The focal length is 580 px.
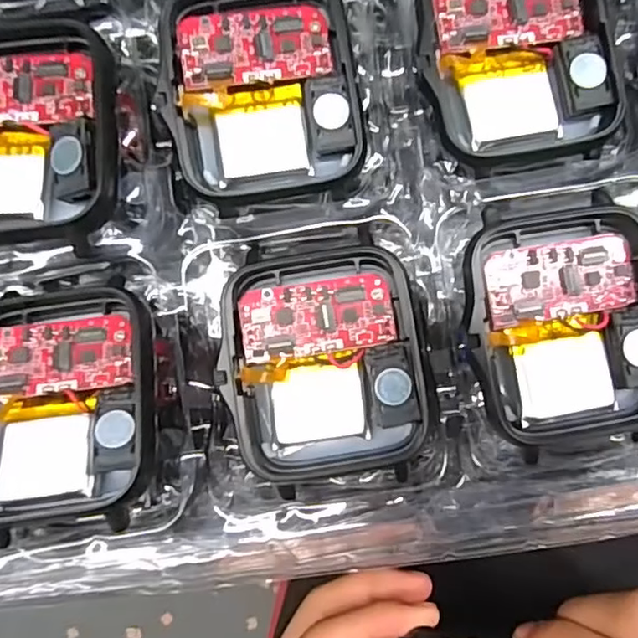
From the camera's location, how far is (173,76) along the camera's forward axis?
0.121m

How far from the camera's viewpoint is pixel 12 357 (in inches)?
4.85

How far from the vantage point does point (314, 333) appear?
0.117 m

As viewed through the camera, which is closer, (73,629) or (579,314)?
(579,314)

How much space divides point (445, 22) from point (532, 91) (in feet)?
0.073

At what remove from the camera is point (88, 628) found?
917mm

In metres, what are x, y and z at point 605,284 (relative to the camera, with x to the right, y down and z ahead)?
(0.056, -0.007, 0.107)

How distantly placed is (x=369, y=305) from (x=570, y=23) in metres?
0.071

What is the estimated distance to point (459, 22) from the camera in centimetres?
11.5

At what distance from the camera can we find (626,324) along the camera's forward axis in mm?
105

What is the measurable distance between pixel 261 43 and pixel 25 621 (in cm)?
103.7

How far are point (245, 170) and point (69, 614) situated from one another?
0.983 metres

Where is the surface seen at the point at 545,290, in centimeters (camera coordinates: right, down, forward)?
(4.4, -0.6, 10.7)

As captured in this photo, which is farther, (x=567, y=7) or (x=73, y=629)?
(x=73, y=629)

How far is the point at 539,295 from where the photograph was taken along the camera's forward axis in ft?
0.350

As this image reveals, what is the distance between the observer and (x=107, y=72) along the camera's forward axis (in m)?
0.122

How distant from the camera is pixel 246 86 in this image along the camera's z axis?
0.121 metres

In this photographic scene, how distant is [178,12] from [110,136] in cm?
2.9

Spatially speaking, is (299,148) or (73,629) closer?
(299,148)

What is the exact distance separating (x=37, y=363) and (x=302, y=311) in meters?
0.053

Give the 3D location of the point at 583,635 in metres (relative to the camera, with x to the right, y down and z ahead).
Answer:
(0.095, 0.113, 0.196)
